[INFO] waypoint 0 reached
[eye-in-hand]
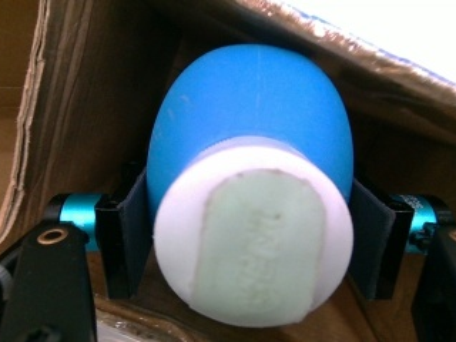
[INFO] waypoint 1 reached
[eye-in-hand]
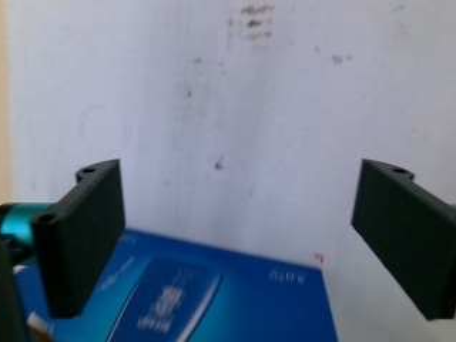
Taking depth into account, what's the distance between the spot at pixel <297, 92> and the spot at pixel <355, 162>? 84 millimetres
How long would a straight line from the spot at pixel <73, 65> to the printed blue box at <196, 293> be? 258 millimetres
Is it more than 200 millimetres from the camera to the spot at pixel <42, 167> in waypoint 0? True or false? false
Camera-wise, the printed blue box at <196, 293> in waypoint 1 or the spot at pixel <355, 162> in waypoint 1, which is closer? the printed blue box at <196, 293> in waypoint 1
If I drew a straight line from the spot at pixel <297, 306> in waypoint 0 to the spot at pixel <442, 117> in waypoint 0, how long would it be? 63 millimetres
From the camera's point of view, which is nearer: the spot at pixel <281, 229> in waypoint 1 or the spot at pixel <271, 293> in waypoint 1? the spot at pixel <271, 293> in waypoint 1
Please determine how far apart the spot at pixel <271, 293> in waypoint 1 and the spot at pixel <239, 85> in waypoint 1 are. 188 millimetres
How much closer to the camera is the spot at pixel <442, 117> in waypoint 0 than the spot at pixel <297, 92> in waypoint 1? 200 millimetres
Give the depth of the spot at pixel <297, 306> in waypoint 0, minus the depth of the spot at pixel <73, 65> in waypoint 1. -245 millimetres
